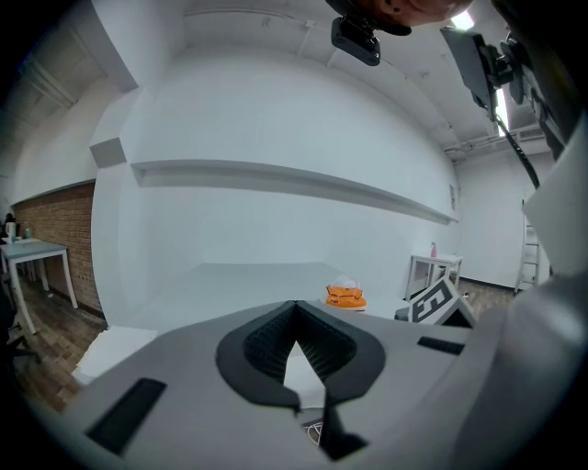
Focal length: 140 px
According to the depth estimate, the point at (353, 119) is 1.138 m from the camera.
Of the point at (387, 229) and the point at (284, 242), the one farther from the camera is the point at (387, 229).
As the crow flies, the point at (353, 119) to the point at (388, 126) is 0.652 m.
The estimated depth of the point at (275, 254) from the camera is 1.121 m.
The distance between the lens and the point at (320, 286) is 0.705 m.
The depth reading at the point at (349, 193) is 1.312 m.
